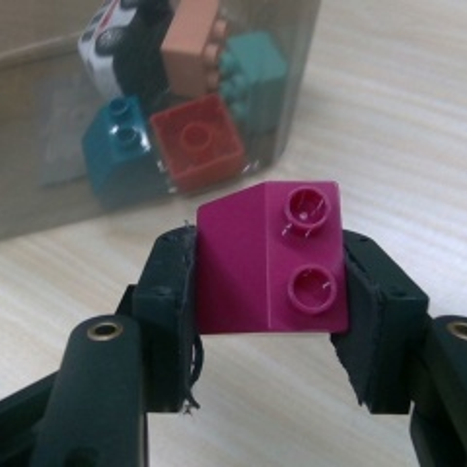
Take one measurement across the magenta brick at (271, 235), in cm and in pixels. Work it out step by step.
Actual size ~ 3.0 cm
Endpoints: (271, 181), (273, 331)
Size in the image = sqrt((273 - 271)**2 + (331 - 181)**2) = 150 px
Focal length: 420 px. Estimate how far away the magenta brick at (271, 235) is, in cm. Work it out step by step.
Depth = focal length * actual size / size in the image = 420 * 3.0 / 150 = 8.4 cm
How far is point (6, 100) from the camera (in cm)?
23.5
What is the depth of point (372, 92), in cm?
21.7
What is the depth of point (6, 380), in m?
0.170
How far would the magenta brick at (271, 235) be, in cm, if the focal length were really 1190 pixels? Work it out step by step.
Depth = focal length * actual size / size in the image = 1190 * 3.0 / 150 = 23.8 cm
